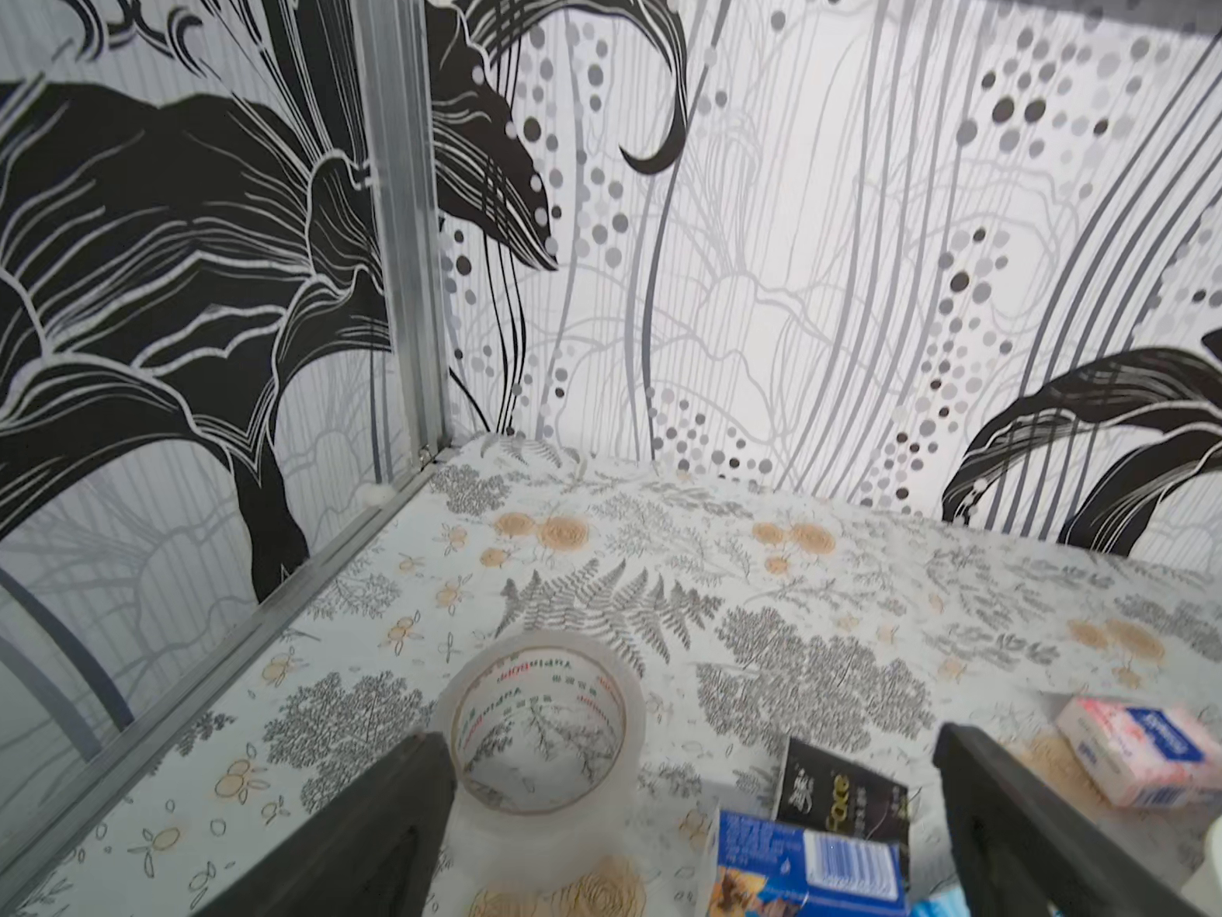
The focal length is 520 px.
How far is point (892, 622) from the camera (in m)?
0.402
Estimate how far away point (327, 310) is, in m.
0.390
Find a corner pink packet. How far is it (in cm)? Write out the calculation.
Position in the image: (1152, 756)
Endpoints: (1145, 807), (1155, 707)
Size in pixels = √((1155 - 1145)² + (807 - 707)²) = 100 px
Physical size ≈ 6.1 cm
Distance from the camera = focal length × physical size / size in pixels = 520 × 6.1 / 100 = 31.7 cm
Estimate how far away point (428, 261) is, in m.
0.467
